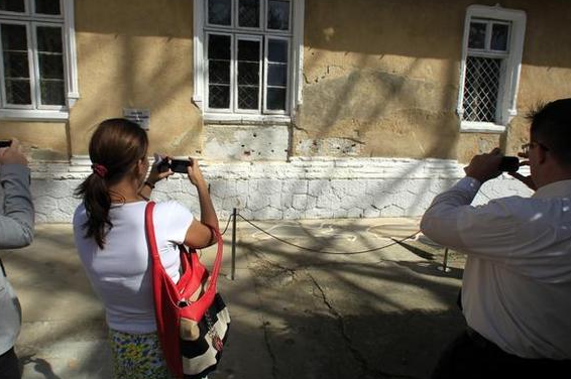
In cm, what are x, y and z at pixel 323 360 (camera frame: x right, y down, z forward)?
(27, 125, 297)

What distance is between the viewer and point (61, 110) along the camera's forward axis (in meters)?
5.83

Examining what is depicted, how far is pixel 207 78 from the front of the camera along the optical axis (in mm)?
6380

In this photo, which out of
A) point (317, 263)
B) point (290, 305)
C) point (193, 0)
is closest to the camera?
point (290, 305)

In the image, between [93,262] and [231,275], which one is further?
[231,275]

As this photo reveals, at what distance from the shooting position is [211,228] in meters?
1.69

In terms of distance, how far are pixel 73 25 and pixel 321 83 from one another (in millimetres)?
3820

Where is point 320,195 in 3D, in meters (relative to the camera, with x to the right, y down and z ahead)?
(0.57, 0.10, 6.95)

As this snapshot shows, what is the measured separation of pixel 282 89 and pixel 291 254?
9.82 feet

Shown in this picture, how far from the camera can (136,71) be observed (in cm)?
594

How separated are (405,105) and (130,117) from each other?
4.61 meters

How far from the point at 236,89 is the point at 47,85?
112 inches

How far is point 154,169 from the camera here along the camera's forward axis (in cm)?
198

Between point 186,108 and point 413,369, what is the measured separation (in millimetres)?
4818

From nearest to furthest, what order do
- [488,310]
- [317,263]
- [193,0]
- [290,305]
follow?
[488,310]
[290,305]
[317,263]
[193,0]

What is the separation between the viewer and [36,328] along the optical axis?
315 centimetres

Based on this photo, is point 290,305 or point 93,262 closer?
point 93,262

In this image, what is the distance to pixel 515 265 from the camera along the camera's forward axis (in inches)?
55.0

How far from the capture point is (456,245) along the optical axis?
1.53 metres

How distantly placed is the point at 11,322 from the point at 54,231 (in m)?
4.66

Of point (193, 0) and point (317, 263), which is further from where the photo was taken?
point (193, 0)

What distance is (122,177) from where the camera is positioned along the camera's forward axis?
4.99ft

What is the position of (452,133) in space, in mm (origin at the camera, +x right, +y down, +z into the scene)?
(2992, -1006, 7655)
